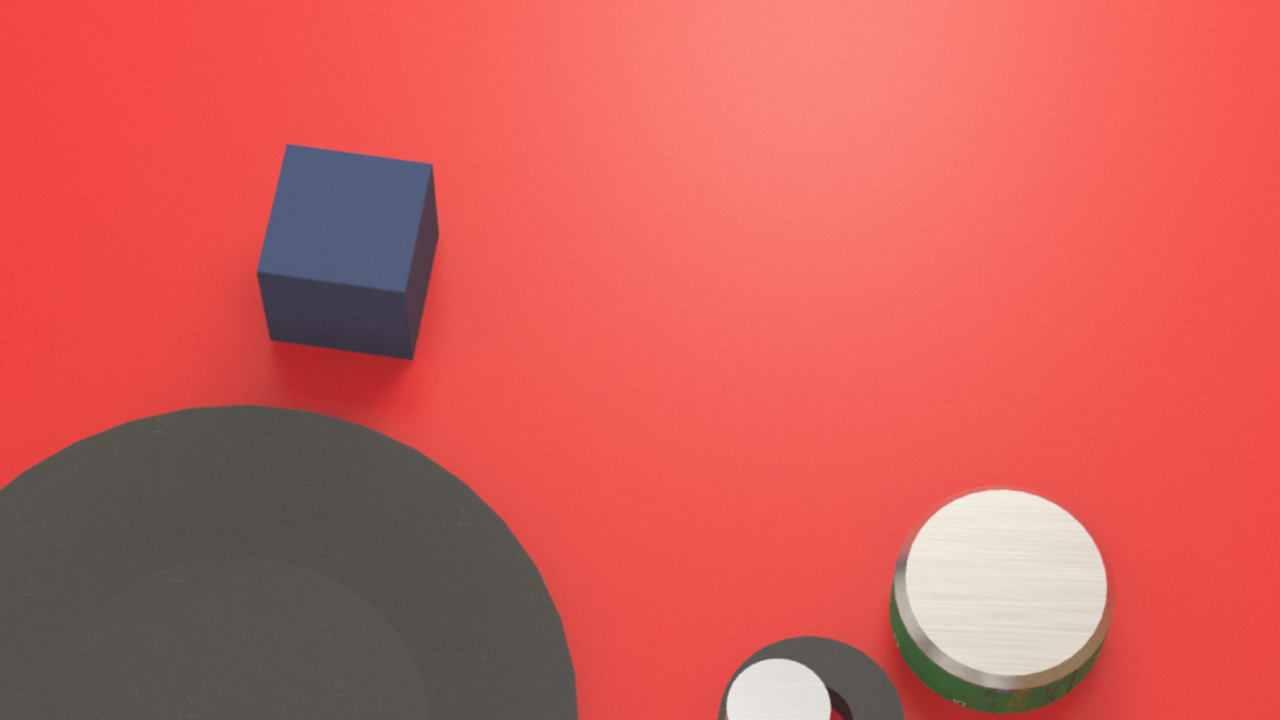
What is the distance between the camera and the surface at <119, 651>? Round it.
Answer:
4 ft
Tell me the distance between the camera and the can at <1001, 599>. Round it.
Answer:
4 ft
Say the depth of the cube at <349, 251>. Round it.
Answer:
4 ft
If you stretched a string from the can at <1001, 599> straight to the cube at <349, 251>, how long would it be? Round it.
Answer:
1 ft
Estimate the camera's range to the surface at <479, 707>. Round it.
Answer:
4 ft
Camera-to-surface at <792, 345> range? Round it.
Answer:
4 ft
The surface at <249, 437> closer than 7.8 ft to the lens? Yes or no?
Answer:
Yes
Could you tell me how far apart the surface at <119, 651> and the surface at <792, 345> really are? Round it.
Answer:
1 ft
